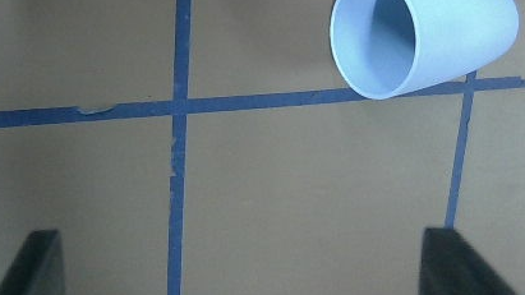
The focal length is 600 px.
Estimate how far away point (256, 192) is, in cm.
41.6
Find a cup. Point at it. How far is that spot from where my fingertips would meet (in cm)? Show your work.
Where the fingertips would meet: pixel (241, 238), depth: about 15.9 cm
Cup: pixel (431, 41), depth: about 35.1 cm
Ahead = object depth - fingertip depth = 35.1 - 15.9 = 19.2 cm
Right of the fingertips: about 12.5 cm
Down from the fingertips: about -6.9 cm
Total distance = sqrt(ahead^2 + right^2 + down^2) = sqrt(19.2^2 + 12.5^2 + (-6.9)^2) = 23.9 cm
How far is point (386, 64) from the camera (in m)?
0.416
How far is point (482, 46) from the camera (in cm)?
38.0
